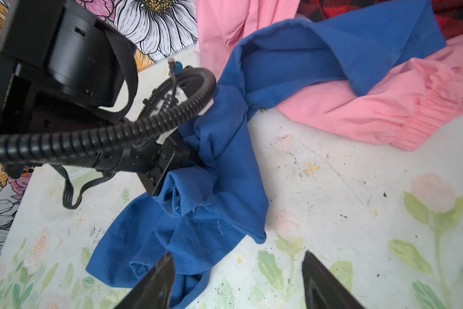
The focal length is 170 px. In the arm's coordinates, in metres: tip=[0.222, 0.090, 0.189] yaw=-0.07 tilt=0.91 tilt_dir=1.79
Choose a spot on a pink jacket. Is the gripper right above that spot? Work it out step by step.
Pink jacket: at (229, 18)
Spot straight below the gripper: (280, 246)
Error right in the image ≈ -0.032 m
Error up in the image ≈ 0.312 m
Image right, in the arm's axes = (cos(yaw), sin(yaw)) = (cos(-0.07), sin(-0.07)) = (0.998, -0.070)
Image up, in the arm's axes = (-sin(yaw), cos(yaw)) = (0.070, 0.998)
Move = error right × image right + error up × image up = -0.032 × (0.998, -0.070) + 0.312 × (0.070, 0.998) = (-0.010, 0.314) m
Target = tip + move = (0.222, 0.090) + (-0.010, 0.314) = (0.212, 0.404) m
Length of the move = √((-0.010)² + 0.314²) = 0.314 m
Lined up (within 0.02 m)? 0.314 ≥ 0.02, so no
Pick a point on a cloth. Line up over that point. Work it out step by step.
Cloth: at (426, 92)
Spot straight below the gripper: (280, 246)
Error right in the image ≈ 0.183 m
Error up in the image ≈ 0.148 m
Image right, in the arm's axes = (cos(yaw), sin(yaw)) = (cos(-0.07), sin(-0.07)) = (0.998, -0.070)
Image up, in the arm's axes = (-sin(yaw), cos(yaw)) = (0.070, 0.998)
Move = error right × image right + error up × image up = 0.183 × (0.998, -0.070) + 0.148 × (0.070, 0.998) = (0.193, 0.135) m
Target = tip + move = (0.222, 0.090) + (0.193, 0.135) = (0.415, 0.225) m
Length of the move = √(0.193² + 0.135²) = 0.236 m
Lined up to begin with (within 0.02 m)? 0.236 ≥ 0.02, so no
